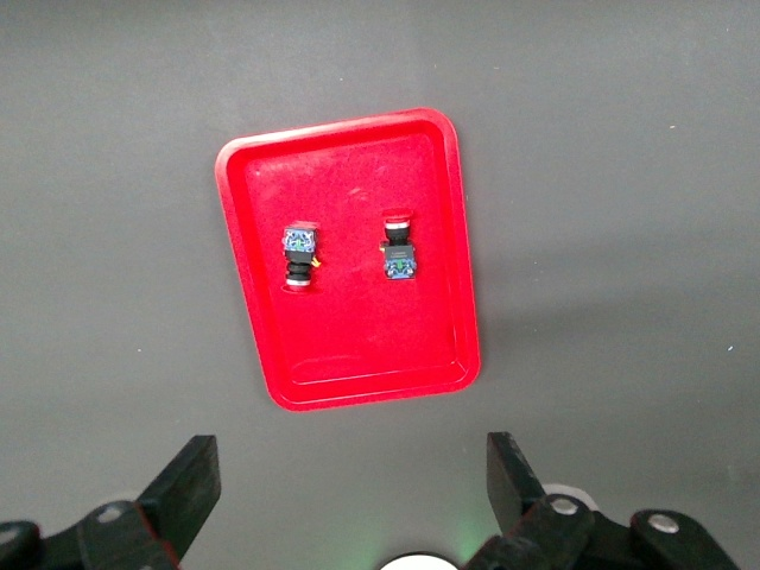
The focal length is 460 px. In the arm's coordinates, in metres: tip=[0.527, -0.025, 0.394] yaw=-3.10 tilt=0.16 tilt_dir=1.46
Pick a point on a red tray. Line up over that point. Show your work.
Red tray: pixel (356, 344)
Spot straight below the gripper: (382, 261)
Gap right in the picture ≈ -0.034 m
Gap up in the picture ≈ -0.107 m
Picture right, in the arm's axes = (cos(yaw), sin(yaw)) = (cos(-3.10), sin(-3.10)) = (-0.999, -0.042)
Picture up, in the arm's axes = (-sin(yaw), cos(yaw)) = (0.042, -0.999)
Move = gap right × picture right + gap up × picture up = -0.034 × (-0.999, -0.042) + (-0.107) × (0.042, -0.999) = (0.029, 0.108) m
New position = tip + move = (0.527, -0.025) + (0.029, 0.108) = (0.556, 0.083) m
Distance to move = √(0.029² + 0.108²) = 0.112 m
Already lined up (within 0.02 m)? 0.112 ≥ 0.02, so no
